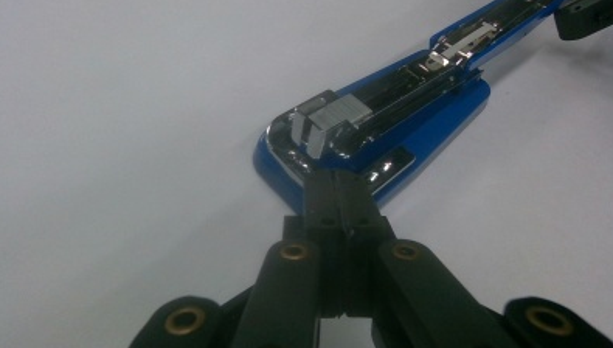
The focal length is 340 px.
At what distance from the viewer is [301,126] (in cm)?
12.2

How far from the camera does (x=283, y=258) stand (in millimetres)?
69

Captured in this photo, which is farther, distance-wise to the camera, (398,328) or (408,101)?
(408,101)

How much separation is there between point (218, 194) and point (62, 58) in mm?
123

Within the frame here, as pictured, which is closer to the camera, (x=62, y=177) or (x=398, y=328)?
(x=398, y=328)

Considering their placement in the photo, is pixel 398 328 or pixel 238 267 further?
pixel 238 267

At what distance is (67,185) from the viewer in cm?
13.4

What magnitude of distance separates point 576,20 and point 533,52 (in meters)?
0.028

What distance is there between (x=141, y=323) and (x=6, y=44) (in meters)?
0.175

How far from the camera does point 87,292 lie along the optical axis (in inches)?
4.39

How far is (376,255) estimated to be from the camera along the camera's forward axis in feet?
0.236

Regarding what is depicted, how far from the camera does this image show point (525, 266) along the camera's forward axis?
13.8cm

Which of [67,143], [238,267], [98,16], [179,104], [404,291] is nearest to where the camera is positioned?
[404,291]

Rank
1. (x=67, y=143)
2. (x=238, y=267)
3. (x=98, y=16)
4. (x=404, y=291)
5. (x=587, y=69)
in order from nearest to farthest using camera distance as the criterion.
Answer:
(x=404, y=291), (x=238, y=267), (x=67, y=143), (x=98, y=16), (x=587, y=69)

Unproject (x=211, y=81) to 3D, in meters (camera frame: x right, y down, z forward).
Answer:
(-0.051, -0.050, 0.180)

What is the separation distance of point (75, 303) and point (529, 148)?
0.704ft

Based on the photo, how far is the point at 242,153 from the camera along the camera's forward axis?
0.507 feet

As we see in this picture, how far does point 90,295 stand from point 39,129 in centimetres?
8.6

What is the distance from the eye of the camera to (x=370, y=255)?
0.076 metres

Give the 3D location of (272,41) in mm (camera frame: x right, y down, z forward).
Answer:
(-21, -82, 207)

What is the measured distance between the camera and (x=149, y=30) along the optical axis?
0.654 feet

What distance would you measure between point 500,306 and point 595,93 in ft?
0.568

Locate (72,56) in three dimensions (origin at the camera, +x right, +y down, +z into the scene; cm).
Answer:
(-12.7, -6.3, 17.8)
